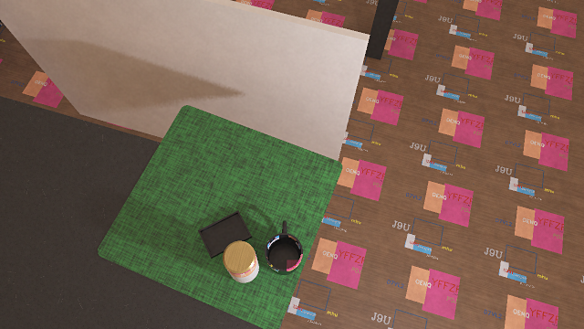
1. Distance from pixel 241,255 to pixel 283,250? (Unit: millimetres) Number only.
150
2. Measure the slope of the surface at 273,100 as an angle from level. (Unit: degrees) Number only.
90
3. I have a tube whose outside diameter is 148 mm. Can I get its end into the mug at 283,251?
nope
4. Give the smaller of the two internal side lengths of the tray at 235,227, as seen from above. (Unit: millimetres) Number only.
62
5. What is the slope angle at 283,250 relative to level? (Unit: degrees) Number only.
0
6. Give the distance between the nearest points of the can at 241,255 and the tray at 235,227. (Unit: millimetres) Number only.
21
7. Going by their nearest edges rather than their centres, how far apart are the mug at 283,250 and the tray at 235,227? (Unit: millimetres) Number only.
50
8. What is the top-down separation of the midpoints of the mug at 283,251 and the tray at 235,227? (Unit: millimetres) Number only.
146
